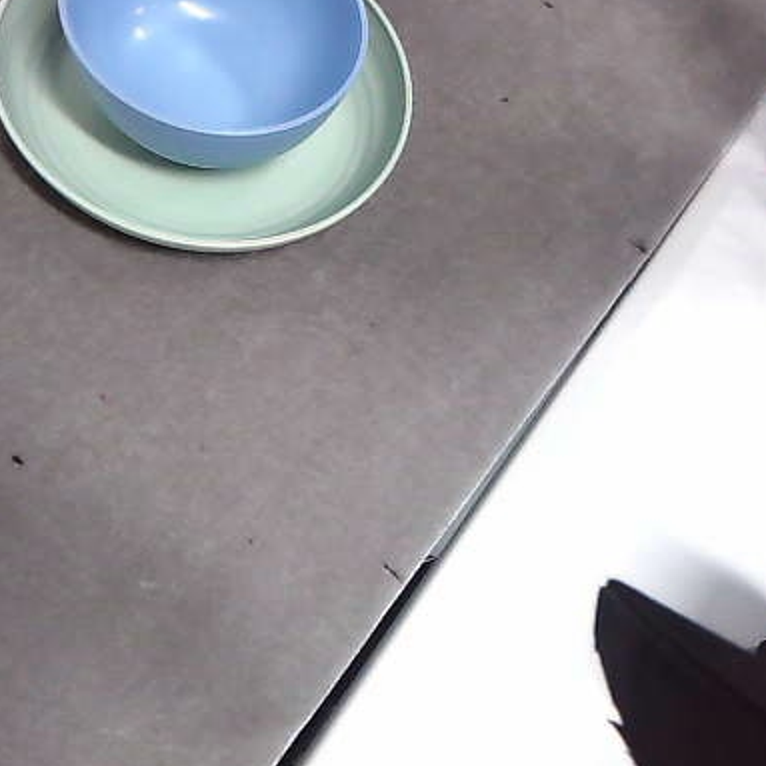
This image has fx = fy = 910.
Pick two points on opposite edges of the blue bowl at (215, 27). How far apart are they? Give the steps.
Physical span ≈ 13.2 cm
Opposite edges: (69, 40), (365, 40)
Span in the image = 365 - 69 = 296 px
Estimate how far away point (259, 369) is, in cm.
40.0
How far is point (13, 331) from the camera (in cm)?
38.6
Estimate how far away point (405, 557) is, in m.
0.375
